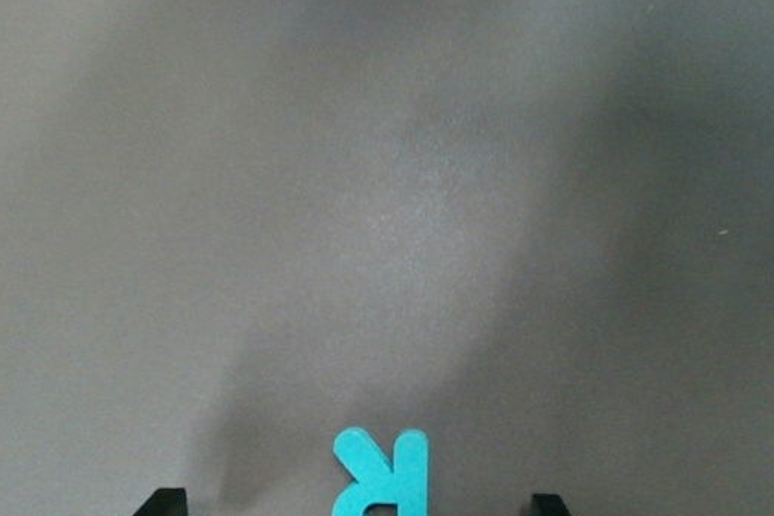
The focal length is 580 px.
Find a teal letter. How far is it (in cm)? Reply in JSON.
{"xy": [396, 483], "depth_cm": 15.4}
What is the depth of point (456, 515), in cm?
15.9
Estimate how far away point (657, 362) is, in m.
0.16
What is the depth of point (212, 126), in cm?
17.6
